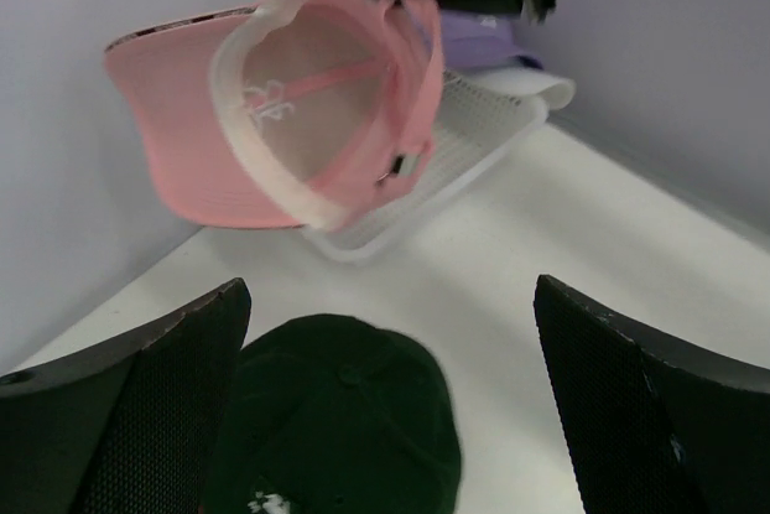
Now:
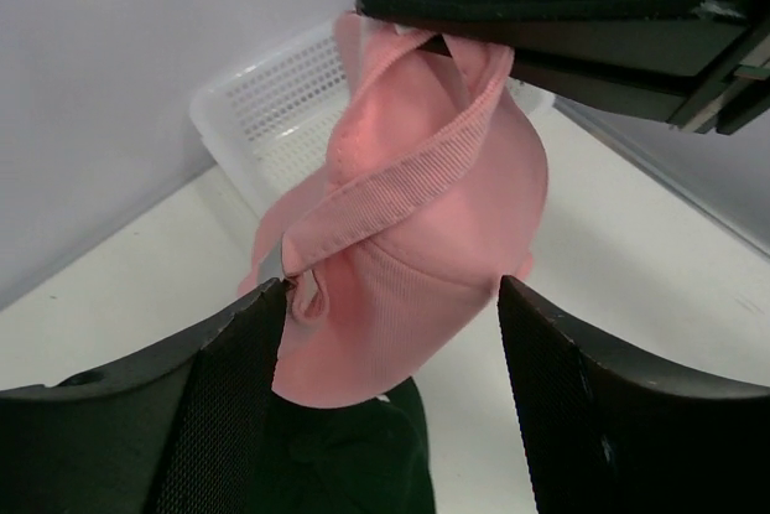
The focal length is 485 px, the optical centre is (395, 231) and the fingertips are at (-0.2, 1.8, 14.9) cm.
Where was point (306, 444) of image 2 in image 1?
[351, 372]
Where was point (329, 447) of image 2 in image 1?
[370, 378]
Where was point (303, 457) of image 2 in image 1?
[351, 380]
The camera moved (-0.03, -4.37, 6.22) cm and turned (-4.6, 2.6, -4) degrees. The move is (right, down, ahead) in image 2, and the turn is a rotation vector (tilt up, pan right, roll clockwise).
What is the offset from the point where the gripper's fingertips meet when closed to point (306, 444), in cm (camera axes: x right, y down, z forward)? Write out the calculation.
Match in image 1: (351, 372)
Lens distortion: small
Corrected for the turn = (351, 372) rotated by (4.6, -2.6, 4) degrees = (322, 327)
Disparity in y = 327 − 444 = -117 px
Pixels from centre = 327 − 231 = 96 px
Depth = (focal length × move down − pixels from centre × move ahead) / disparity = (485 × (-4.37) − 96 × 6.22) / (-117) = (-2119.45 − 597.12) / (-117) = -2716.57 / (-117) = 23.2 cm
Right of the camera = (x − centre x) × depth / focal length = (306 − 395) × 23.2 / 485 = -4.3 cm
Down from the camera = (y − centre y) × depth / focal length = (444 − 231) × 23.2 / 485 = 10.2 cm
Offset = (right, down, depth) − fingertips = (-4.3, 10.2, 23.2) − (-0.2, 1.8, 14.9) = (-4.1, 8.4, 8.3) cm
Between the fingers? no
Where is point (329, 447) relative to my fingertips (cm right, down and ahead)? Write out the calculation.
Match in image 1: (370, 378)
Lens distortion: small
Corrected for the turn = (370, 378) rotated by (4.6, -2.6, 4) degrees = (340, 334)
Disparity in y = 334 − 447 = -113 px
Pixels from centre = 334 − 231 = 103 px
Depth = (focal length × move down − pixels from centre × move ahead) / disparity = (485 × (-4.37) − 103 × 6.22) / (-113) = (-2119.45 − 640.66) / (-113) = -2760.11 / (-113) = 24.4 cm
Right of the camera = (x − centre x) × depth / focal length = (329 − 395) × 24.4 / 485 = -3.3 cm
Down from the camera = (y − centre y) × depth / focal length = (447 − 231) × 24.4 / 485 = 10.9 cm
Offset = (right, down, depth) − fingertips = (-3.3, 10.9, 24.4) − (-0.2, 1.8, 14.9) = (-3.1, 9.1, 9.5) cm
Between the fingers? no
